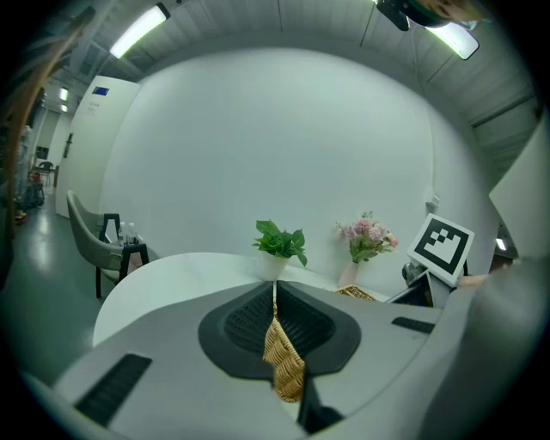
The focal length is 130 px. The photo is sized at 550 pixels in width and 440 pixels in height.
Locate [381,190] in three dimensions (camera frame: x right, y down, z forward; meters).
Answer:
(0.532, -0.143, 0.528)

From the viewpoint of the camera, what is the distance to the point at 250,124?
587mm

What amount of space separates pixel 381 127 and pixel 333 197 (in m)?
0.527

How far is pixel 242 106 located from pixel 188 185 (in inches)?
21.19

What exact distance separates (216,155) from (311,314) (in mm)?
745

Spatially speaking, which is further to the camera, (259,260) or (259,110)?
(259,110)

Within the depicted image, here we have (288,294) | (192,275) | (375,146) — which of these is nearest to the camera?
(288,294)

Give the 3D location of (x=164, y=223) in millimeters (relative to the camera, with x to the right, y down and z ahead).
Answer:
(-674, 24, 658)

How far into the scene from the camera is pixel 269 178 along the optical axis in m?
0.584

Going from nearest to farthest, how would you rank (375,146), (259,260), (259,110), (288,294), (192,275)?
(288,294) < (192,275) < (259,260) < (375,146) < (259,110)

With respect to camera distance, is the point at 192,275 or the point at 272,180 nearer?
the point at 192,275

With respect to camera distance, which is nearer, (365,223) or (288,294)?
(288,294)

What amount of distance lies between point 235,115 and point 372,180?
2.613ft

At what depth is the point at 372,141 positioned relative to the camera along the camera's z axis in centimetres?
51.9

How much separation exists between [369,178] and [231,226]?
71.0 cm

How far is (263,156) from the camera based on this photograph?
58.4 centimetres

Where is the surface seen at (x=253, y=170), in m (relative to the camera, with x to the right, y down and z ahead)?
(-0.097, -0.231, 0.591)

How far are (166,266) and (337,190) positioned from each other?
0.706 m

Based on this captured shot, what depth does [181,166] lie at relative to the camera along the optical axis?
64.1 cm

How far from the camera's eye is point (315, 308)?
63 mm

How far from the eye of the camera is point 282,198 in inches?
22.88

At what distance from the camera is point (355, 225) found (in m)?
0.443

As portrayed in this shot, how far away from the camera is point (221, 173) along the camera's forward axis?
2.000 ft
